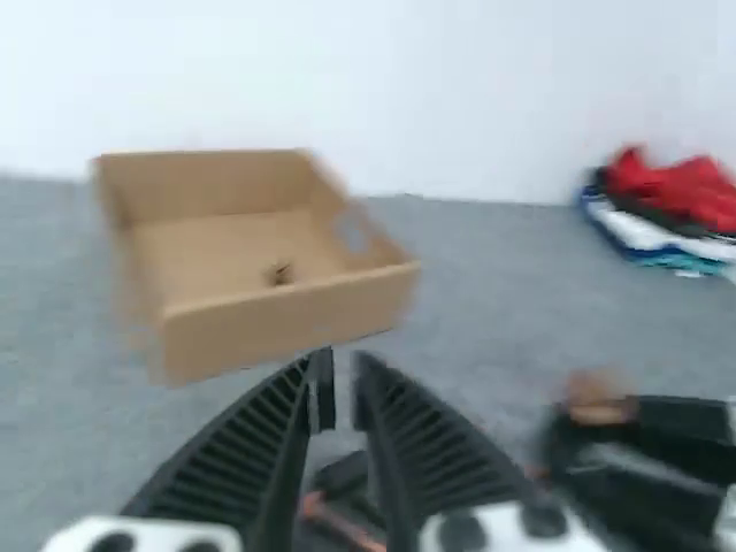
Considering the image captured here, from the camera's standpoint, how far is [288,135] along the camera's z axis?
530mm

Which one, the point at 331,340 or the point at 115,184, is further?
the point at 115,184

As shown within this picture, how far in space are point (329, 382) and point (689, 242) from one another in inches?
27.39

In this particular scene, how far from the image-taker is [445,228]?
0.592 metres

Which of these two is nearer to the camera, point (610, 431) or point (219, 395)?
point (610, 431)

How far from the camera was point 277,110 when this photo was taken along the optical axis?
0.510m

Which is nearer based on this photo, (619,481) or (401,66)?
(619,481)

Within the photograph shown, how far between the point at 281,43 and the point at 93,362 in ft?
1.036

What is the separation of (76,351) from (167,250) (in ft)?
0.399

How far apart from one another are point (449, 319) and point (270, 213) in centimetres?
20.3

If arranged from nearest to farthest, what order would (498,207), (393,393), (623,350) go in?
(393,393) → (623,350) → (498,207)

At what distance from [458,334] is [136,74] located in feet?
1.156

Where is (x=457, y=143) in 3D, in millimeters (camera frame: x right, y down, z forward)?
(107, -157, 616)

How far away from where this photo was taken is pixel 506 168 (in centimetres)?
67.2

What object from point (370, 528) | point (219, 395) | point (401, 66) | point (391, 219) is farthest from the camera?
point (391, 219)

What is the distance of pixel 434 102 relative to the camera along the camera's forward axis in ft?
1.873

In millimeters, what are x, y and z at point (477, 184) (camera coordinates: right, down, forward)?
(143, -118, 670)

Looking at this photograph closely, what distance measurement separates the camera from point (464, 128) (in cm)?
60.7

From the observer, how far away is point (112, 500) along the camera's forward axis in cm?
26.5

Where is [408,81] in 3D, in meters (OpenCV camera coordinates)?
(0.044, -0.203, 0.543)

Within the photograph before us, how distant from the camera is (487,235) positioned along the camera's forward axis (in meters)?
0.606

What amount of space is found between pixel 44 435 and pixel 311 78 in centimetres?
37.3

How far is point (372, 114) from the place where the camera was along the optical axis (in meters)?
0.551
